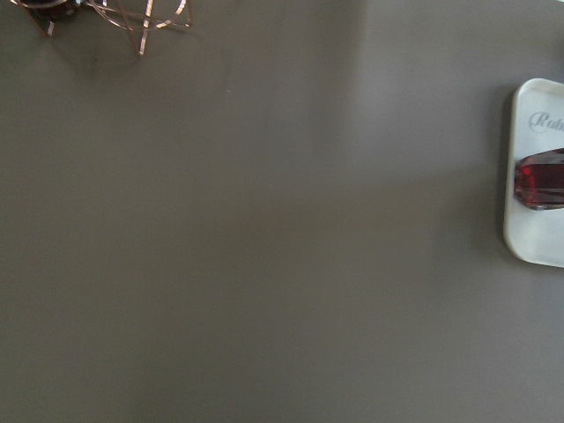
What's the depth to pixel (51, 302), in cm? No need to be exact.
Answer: 39 centimeters.
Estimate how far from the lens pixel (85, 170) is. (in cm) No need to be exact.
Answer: 40 centimeters.
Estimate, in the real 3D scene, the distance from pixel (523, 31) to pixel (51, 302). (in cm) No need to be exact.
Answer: 62 centimeters.
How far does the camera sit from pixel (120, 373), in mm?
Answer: 391 millimeters.
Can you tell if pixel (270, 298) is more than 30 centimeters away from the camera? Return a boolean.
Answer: True
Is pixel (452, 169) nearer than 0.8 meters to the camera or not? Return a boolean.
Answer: True
